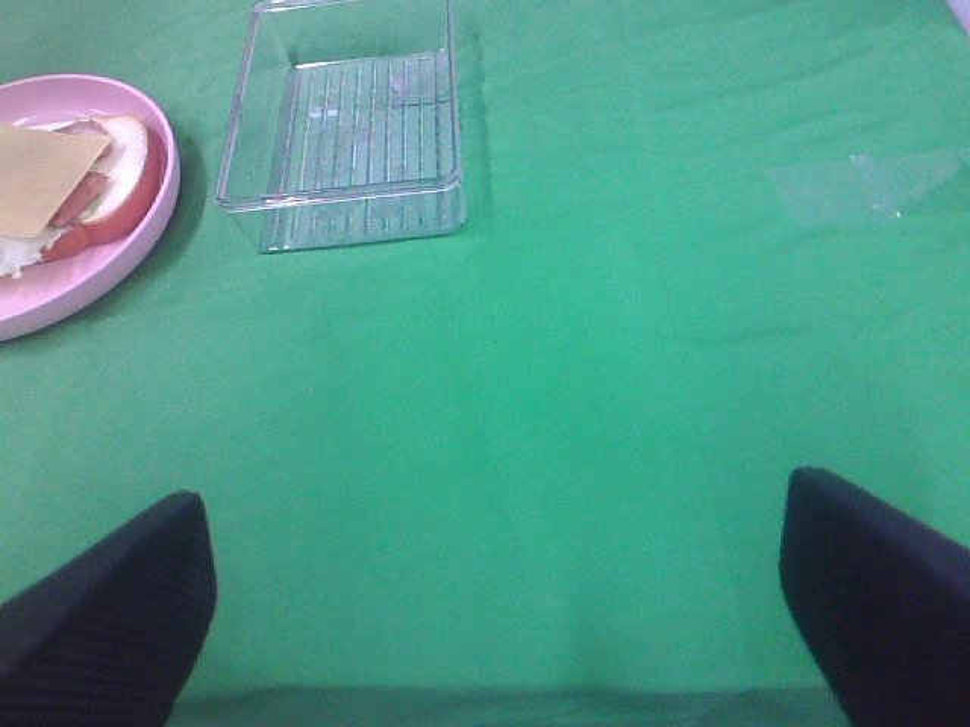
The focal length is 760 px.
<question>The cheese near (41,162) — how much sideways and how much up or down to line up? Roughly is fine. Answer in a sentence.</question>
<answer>The offset is 25 centimetres left and 1 centimetre up.</answer>
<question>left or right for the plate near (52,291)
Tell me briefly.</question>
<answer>From what I can see, left.</answer>
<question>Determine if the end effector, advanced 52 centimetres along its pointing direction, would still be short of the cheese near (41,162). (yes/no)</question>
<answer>No</answer>
